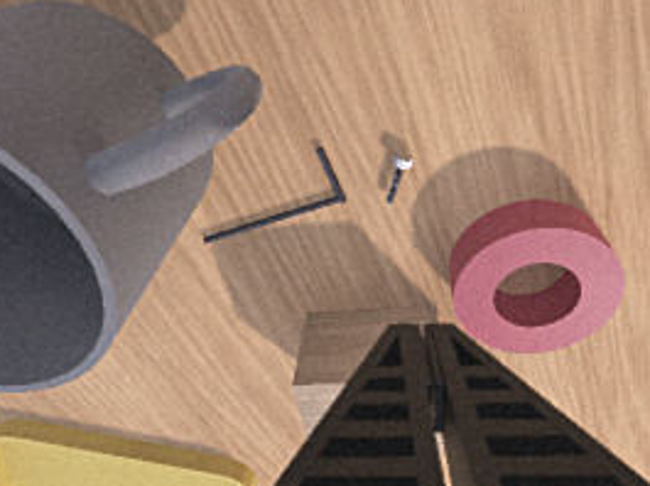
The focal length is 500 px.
To aim at the hex key, where should the TCP go, across and up or down? Give it in metres. left 0.039 / up 0.006
fingertips to the bolt, forward component along the gripper's pointing direction only? Give it in metres. 0.073
Estimate the vertical offset, in the tool frame, from the end-effector axis to the bolt. Give it in metres. up 0.027
Are the gripper fingertips closer than 0.3 m to the roll of tape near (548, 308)? yes
Find the distance between the hex key and the camera. Give it in metres. 0.191
